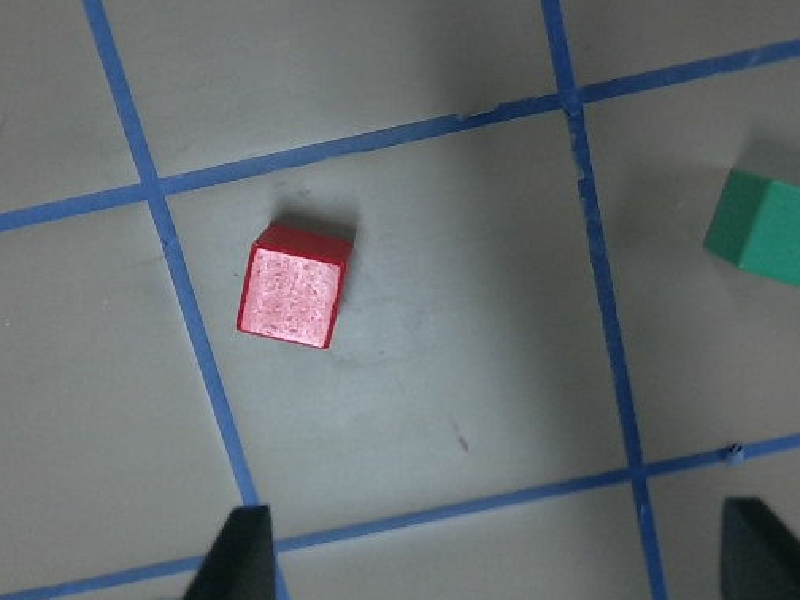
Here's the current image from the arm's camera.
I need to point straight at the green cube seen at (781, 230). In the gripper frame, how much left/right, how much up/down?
164 mm to the right; 44 mm up

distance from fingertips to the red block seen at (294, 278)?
240 mm

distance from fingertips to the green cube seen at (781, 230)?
281 mm

